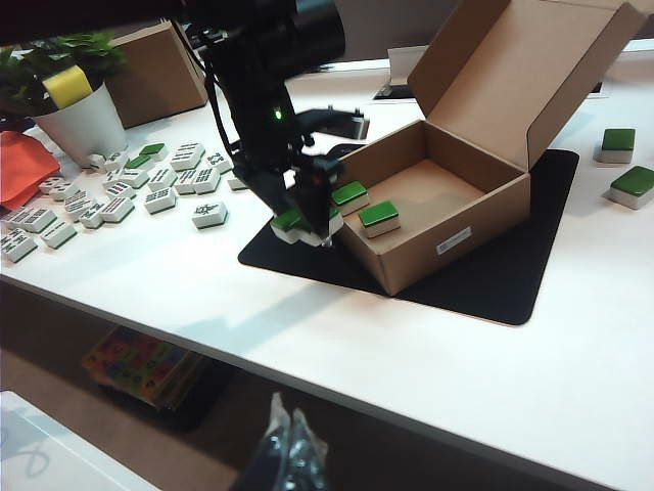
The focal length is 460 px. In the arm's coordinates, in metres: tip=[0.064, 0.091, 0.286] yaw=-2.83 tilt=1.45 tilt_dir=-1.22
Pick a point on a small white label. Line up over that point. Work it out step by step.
Small white label: pixel (466, 232)
Spot straight below the gripper: below the image
Offset right in the image ≈ 0.083 m
Offset up in the image ≈ 0.335 m
Image right, in the arm's axes = (cos(yaw), sin(yaw)) = (cos(-2.83), sin(-2.83)) = (-0.952, -0.307)
Image up, in the arm's axes = (-sin(yaw), cos(yaw)) = (0.307, -0.952)
Move = offset right * image right + offset up * image up = 0.083 * (-0.952, -0.307) + 0.335 * (0.307, -0.952) = (0.024, -0.344) m
Target = tip + move = (0.064, 0.091) + (0.024, -0.344) = (0.088, -0.253) m
Length of the move = sqrt(0.024^2 + (-0.344)^2) = 0.345 m
Lined up to begin with (within 0.02 m)? 0.345 >= 0.02, so no
